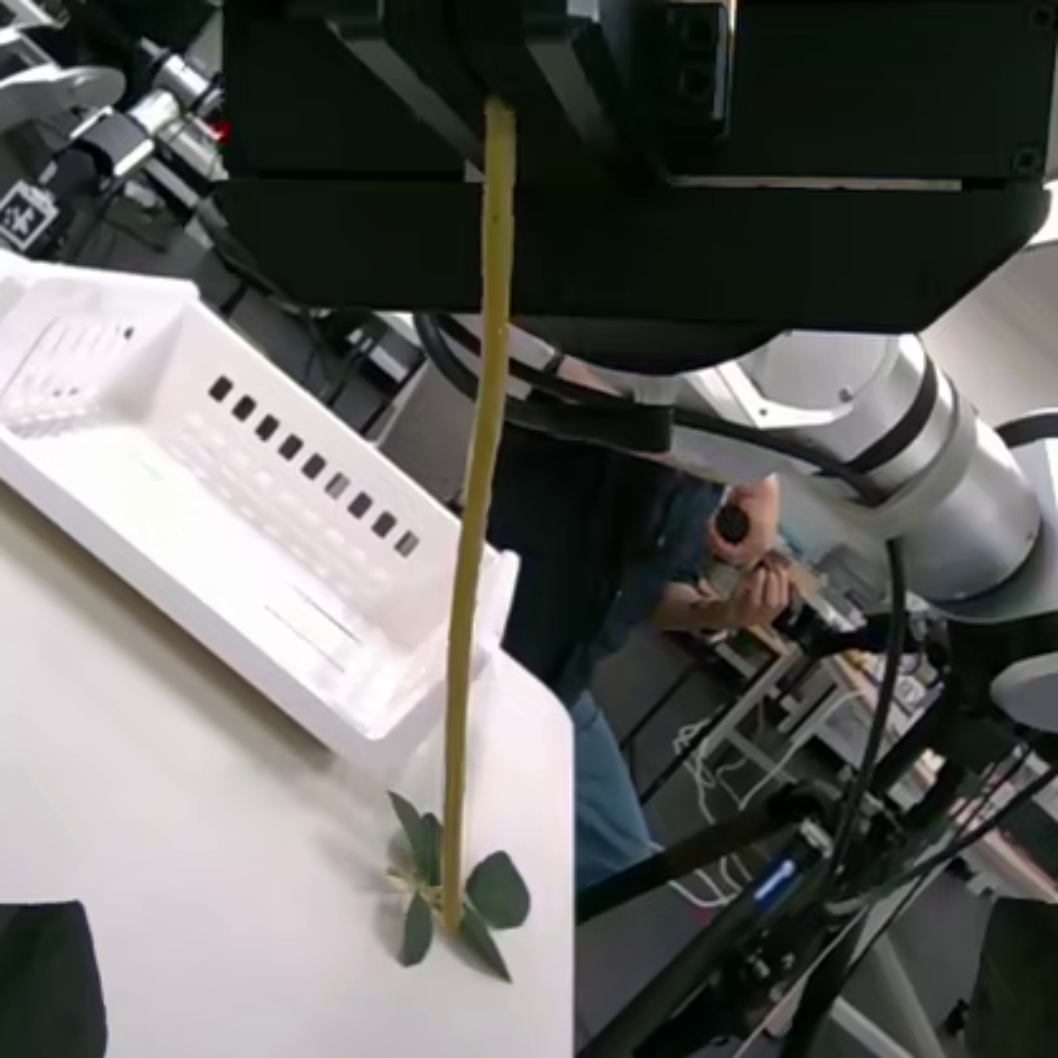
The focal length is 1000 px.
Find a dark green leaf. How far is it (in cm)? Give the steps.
Location: (497, 889)
Edges: (481, 863), (517, 924)
Size in pixels = sqrt((517 - 481)^2 + (924 - 863)^2) = 71 px
Physical size ≈ 4.2 cm
Distance = focal length * physical size / size in pixels = 1000 * 4.2 / 71 = 59.2 cm
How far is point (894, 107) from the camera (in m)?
0.124
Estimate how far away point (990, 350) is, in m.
5.090
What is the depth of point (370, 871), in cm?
54.5
